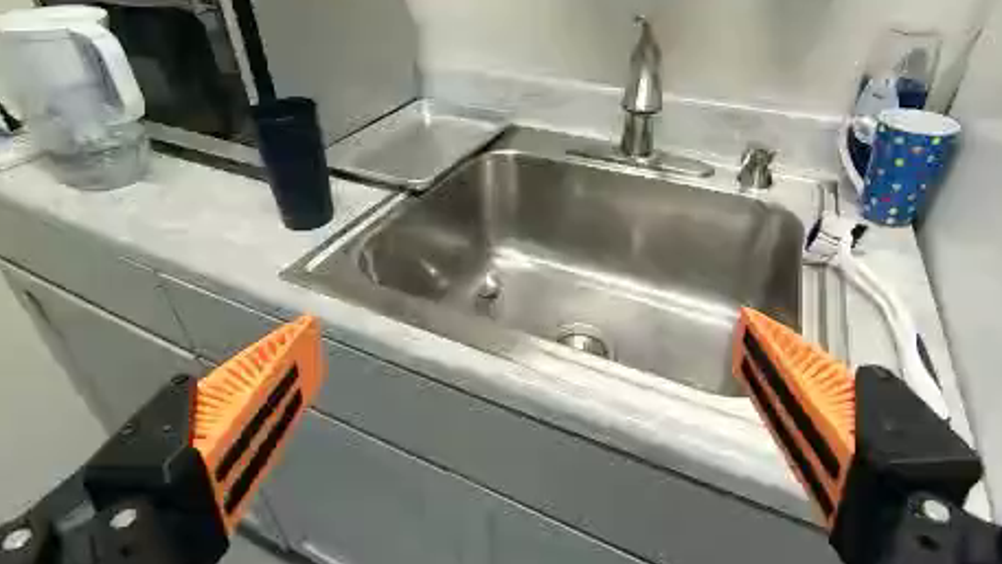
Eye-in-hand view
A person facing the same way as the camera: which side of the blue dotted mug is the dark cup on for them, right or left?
left

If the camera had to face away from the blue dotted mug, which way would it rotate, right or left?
left

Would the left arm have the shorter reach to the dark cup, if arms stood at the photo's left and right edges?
yes

